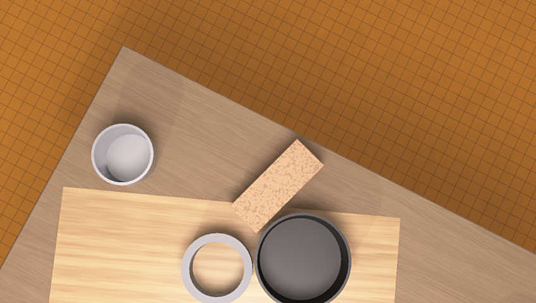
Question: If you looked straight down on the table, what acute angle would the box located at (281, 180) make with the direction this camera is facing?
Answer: 42°

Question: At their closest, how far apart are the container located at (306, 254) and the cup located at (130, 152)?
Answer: 17.9 centimeters

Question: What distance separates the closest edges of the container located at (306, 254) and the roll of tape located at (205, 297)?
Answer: 0.4 centimeters

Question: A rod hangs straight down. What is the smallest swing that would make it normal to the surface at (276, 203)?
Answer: 0°

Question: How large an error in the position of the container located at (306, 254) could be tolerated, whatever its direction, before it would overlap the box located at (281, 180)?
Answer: 0.5 centimeters

